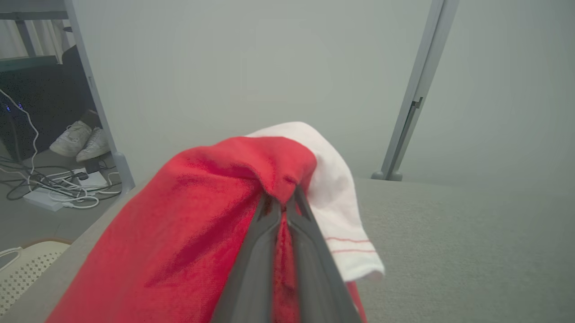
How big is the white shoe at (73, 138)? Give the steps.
Actual size ≈ 21.0 cm
Opposite edges: (59, 154), (87, 124)
Size in the image = √((87 − 59)² + (154 − 124)²) = 41 px
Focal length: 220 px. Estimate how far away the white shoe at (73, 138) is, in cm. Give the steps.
Distance from the camera = focal length × actual size ÷ size in the image = 220 × 21.0 ÷ 41 = 112.7 cm
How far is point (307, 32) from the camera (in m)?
0.58
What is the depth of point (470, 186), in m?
0.80
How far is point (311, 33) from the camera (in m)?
0.59
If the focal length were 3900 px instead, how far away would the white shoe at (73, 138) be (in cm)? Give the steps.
Distance from the camera = focal length × actual size ÷ size in the image = 3900 × 21.0 ÷ 41 = 1997.6 cm
